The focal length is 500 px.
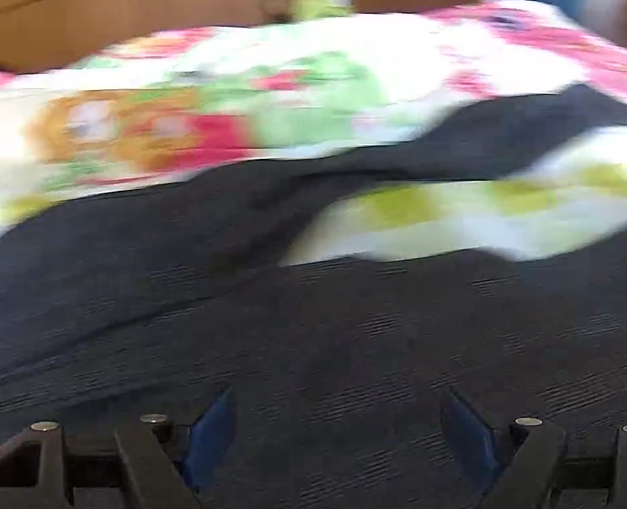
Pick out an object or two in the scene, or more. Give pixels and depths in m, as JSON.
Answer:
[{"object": "bedspread", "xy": [567, 196], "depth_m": 0.386}]

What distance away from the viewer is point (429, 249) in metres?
0.332

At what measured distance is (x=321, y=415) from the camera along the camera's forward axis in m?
0.207

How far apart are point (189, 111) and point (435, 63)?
1.225 feet

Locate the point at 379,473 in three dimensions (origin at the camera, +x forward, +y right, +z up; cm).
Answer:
(18.7, 2.6, -8.9)

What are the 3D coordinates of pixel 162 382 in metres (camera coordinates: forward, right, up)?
(0.212, -0.068, -0.057)

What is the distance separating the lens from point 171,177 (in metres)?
0.490

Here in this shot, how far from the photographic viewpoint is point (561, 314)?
0.716 ft

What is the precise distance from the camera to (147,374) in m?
0.213

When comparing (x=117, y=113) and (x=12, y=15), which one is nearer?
(x=117, y=113)

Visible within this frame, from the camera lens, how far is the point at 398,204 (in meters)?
0.383

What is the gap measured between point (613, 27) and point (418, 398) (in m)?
2.384

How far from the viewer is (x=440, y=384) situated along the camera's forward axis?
8.41 inches

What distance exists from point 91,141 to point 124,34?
64.04 inches

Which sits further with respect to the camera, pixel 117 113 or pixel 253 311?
pixel 117 113

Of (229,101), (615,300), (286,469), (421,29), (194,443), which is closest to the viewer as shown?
(194,443)

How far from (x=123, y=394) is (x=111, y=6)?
2121mm

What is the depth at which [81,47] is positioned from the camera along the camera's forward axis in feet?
6.164
